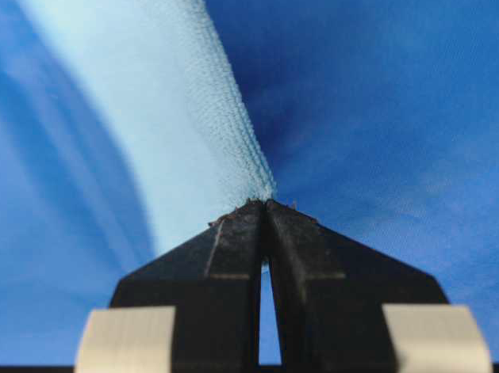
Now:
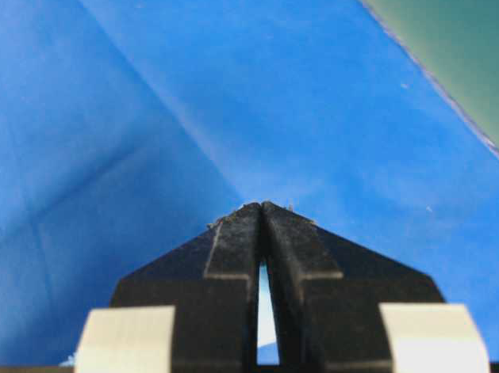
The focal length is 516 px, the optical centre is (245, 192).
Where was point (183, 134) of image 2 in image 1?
out of view
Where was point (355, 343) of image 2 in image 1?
on the gripper
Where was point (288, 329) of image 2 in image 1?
on the gripper
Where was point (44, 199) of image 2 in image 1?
out of view
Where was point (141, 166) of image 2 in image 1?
out of view
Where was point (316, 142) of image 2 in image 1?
out of view
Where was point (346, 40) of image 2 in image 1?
out of view
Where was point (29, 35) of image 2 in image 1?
out of view
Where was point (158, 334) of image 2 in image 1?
on the gripper
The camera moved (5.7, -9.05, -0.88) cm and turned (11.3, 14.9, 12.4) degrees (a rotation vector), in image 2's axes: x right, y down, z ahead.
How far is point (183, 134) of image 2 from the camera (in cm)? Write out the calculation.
Match in image 1: out of view, so can't triangulate
Depth ≈ 33.6 cm
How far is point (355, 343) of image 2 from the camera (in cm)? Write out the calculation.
Match in image 1: it moves with the camera, so can't triangulate
Depth ≈ 7.6 cm
